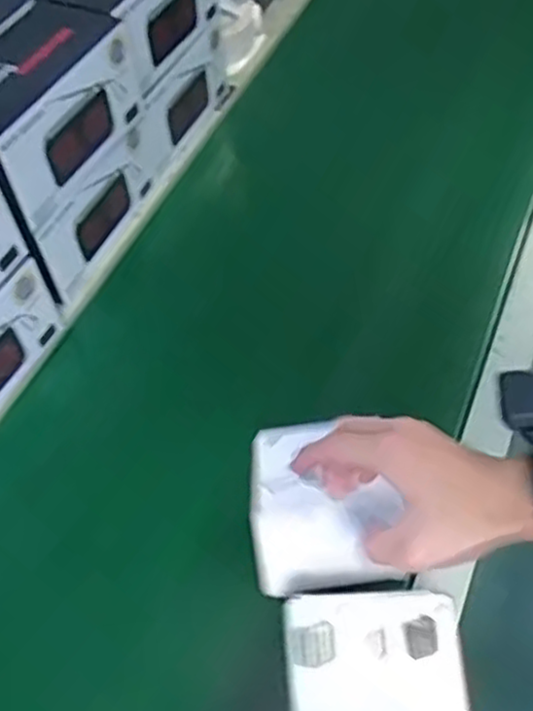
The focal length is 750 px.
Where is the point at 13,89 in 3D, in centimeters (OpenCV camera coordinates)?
(-21.7, -22.8, 64.2)

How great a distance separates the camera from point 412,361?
1.208 m

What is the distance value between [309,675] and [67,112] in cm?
50.1

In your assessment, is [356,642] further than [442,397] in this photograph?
No

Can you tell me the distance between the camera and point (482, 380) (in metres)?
0.678

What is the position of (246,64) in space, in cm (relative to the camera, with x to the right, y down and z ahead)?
(-2.5, -37.5, 96.2)

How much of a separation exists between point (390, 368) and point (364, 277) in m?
0.158

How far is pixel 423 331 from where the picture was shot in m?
1.176

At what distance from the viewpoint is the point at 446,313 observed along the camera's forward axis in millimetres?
1144

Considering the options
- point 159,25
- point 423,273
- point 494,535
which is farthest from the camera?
point 423,273

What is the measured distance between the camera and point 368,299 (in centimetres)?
119.8

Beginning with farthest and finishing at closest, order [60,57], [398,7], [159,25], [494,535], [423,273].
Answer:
[398,7]
[423,273]
[159,25]
[60,57]
[494,535]

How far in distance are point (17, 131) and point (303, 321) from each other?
0.710m

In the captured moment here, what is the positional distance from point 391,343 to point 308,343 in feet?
0.468

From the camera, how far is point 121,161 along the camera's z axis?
76.6 centimetres

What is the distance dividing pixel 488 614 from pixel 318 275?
737 mm

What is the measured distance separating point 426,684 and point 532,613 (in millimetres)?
160

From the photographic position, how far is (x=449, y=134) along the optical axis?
1724 millimetres

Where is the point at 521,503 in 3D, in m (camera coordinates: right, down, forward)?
(0.132, 0.076, 0.384)

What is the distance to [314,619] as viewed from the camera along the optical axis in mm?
447

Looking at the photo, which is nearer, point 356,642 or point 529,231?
point 356,642

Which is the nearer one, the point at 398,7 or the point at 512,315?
the point at 512,315

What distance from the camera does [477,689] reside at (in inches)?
21.82
